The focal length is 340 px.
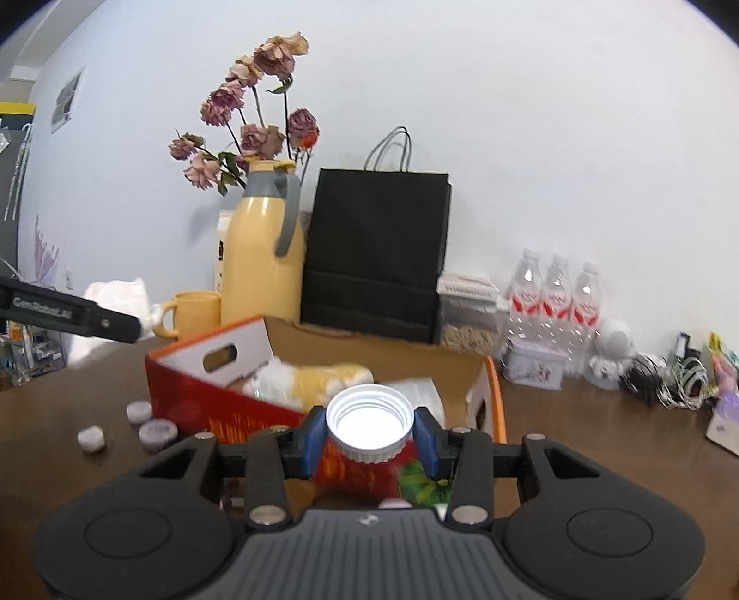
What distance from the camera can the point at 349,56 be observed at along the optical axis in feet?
2.00

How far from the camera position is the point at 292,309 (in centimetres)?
55.4

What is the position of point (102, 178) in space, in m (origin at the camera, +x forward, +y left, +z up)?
(0.939, 1.051, 0.609)

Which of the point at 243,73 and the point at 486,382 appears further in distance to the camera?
the point at 243,73

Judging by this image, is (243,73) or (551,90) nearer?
(243,73)

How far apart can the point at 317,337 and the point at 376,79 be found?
59.3 centimetres

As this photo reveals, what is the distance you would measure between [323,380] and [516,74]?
715 millimetres

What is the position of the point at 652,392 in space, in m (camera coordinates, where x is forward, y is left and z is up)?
(0.488, -0.542, -0.113)

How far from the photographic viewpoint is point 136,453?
0.806 feet

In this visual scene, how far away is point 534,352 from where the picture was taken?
1.697ft

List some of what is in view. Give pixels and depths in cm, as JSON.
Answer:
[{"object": "brown wooden table", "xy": [577, 438], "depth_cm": 36.0}, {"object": "red-and-orange cardboard box", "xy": [222, 406], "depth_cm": 26.0}, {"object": "white ribbed plastic bottle cap", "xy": [370, 424], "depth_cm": 13.2}]

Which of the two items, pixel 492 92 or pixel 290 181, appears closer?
pixel 290 181

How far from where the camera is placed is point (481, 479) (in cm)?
6.8

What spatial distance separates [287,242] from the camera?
484mm

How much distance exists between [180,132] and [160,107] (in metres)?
0.19

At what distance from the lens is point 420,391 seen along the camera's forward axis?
0.862ft

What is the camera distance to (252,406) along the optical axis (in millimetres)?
249

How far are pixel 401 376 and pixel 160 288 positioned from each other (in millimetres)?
856
